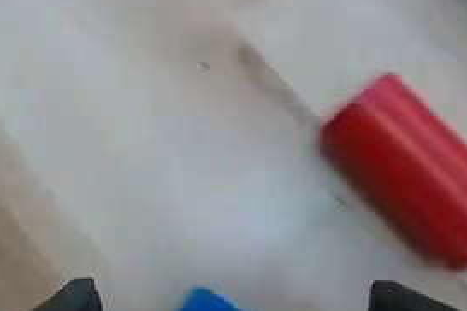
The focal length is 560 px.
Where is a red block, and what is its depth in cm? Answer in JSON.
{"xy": [447, 202], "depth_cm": 17.1}
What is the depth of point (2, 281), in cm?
19.8
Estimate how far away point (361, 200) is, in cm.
19.0
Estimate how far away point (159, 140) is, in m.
0.20
